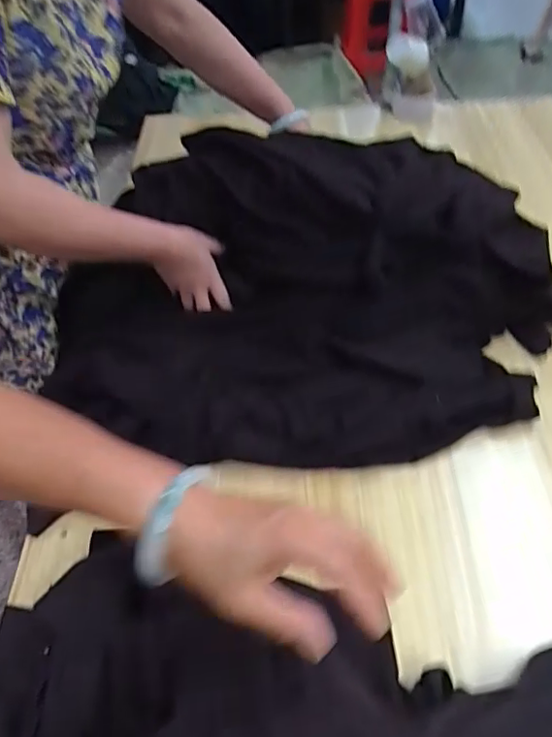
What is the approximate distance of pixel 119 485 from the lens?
1.099 feet

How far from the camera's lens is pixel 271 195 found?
2.119 feet

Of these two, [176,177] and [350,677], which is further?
[176,177]

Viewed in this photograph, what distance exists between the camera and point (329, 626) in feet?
1.066

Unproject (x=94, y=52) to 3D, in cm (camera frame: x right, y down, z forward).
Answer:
(-19.7, -34.4, 60.9)

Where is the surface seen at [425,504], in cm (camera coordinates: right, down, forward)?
(15.5, 14.1, 56.7)

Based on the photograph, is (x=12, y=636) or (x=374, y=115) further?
(x=374, y=115)

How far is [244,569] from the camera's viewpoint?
31.7 cm

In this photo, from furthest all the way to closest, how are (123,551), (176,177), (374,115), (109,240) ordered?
1. (374,115)
2. (176,177)
3. (109,240)
4. (123,551)

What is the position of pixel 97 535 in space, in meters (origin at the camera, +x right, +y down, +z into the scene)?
(-0.171, 0.161, 0.537)

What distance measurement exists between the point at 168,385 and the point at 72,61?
13.33 inches

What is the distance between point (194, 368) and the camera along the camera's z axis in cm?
63.3

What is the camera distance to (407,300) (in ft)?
2.156

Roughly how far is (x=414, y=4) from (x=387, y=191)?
20.08 inches

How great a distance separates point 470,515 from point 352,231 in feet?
1.091

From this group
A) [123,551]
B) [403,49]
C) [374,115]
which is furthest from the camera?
[374,115]

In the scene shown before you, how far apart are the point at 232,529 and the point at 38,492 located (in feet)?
0.399

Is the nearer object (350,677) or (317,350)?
(350,677)

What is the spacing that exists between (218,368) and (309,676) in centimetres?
34.4

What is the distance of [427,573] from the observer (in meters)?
0.526

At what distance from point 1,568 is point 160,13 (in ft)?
3.781

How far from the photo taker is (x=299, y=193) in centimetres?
62.7

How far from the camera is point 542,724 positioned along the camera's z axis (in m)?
0.414
